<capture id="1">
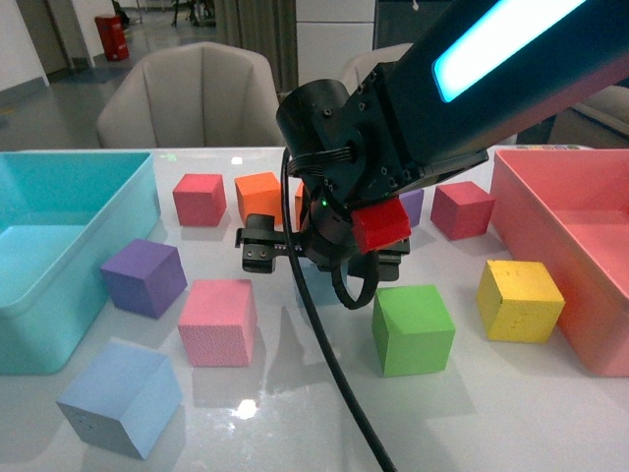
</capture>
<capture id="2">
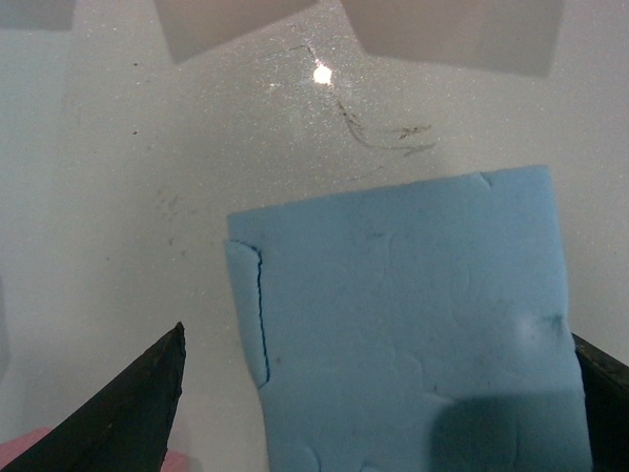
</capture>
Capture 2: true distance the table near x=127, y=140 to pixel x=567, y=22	16.0 centimeters
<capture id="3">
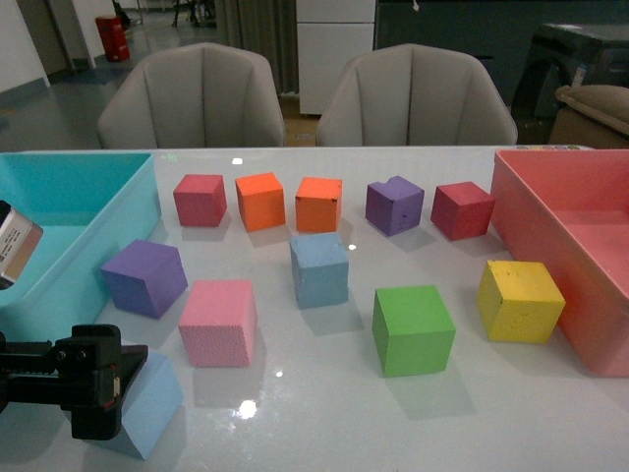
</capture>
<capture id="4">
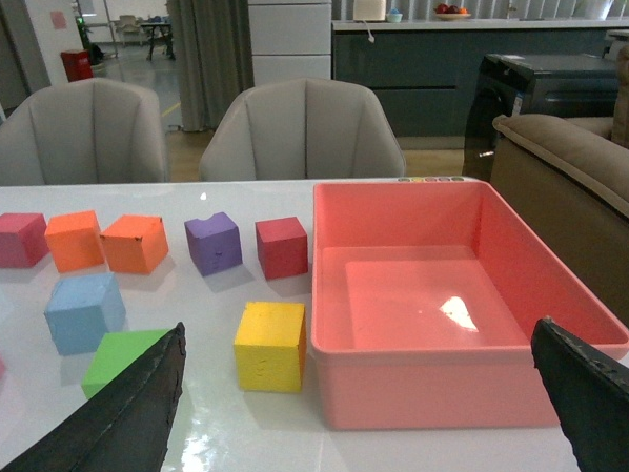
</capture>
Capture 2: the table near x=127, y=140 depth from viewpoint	16.3 centimeters
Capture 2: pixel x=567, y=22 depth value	13.5 centimeters
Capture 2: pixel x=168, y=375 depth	8.8 centimeters
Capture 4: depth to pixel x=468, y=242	62.8 centimeters
